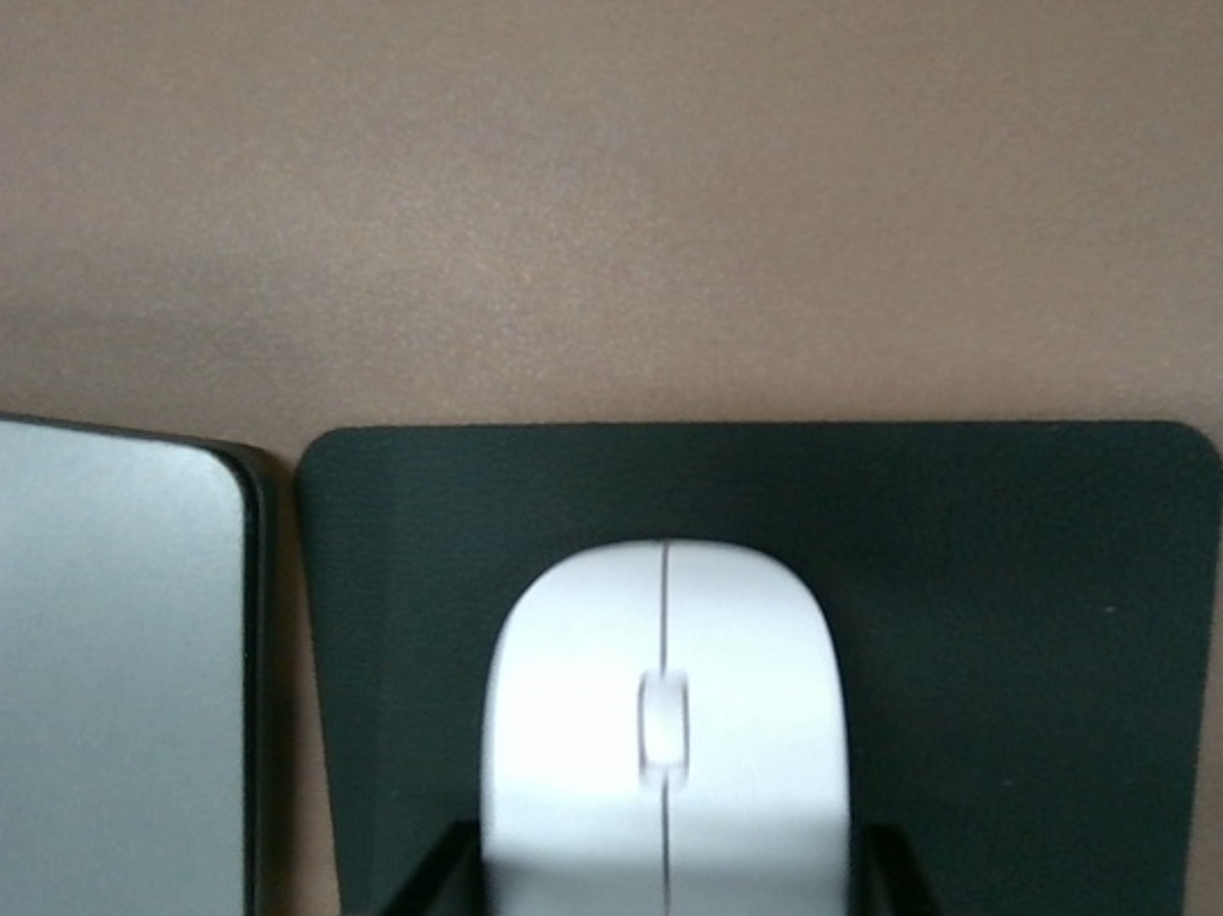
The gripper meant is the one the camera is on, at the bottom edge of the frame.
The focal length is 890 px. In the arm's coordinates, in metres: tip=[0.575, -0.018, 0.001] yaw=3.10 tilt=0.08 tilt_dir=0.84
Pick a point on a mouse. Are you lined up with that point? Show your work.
Mouse: at (665, 802)
Where the gripper would land: (675, 895)
Error right in the picture ≈ 0.002 m
Error up in the picture ≈ 0.029 m
Picture right, in the arm's axes = (cos(yaw), sin(yaw)) = (cos(3.10), sin(3.10)) = (-0.999, 0.042)
Picture up, in the arm's axes = (-sin(yaw), cos(yaw)) = (-0.042, -0.999)
Move = error right * picture right + error up * picture up = 0.002 * (-0.999, 0.042) + 0.029 * (-0.042, -0.999) = (-0.003, -0.029) m
Goal = tip + move = (0.575, -0.018) + (-0.003, -0.029) = (0.572, -0.047) m
Distance to move = sqrt((-0.003)^2 + (-0.029)^2) = 0.029 m
Lined up (within 0.02 m)? 0.029 >= 0.02, so no
